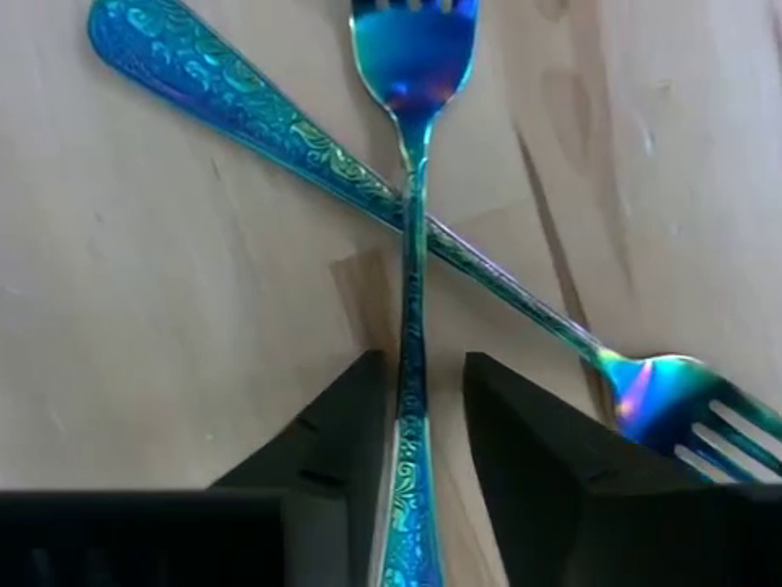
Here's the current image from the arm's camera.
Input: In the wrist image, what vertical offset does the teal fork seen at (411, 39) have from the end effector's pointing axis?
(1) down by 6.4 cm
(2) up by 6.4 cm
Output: 2
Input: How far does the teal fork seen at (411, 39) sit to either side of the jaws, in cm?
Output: Left by 0.6 cm
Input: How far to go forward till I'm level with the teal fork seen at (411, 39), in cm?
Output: 0.9 cm
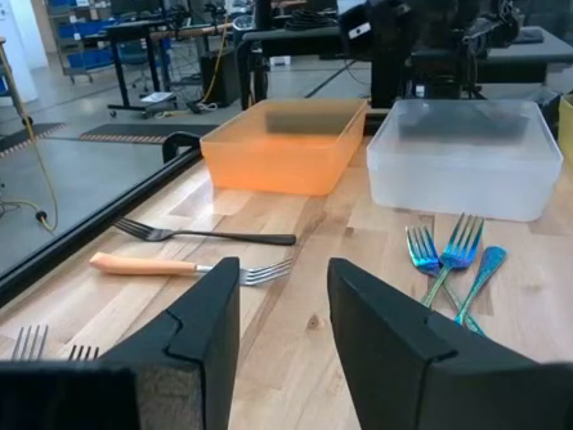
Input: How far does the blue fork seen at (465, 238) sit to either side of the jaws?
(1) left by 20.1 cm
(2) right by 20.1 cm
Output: 2
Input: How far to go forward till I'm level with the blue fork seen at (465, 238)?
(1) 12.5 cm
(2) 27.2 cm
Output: 2
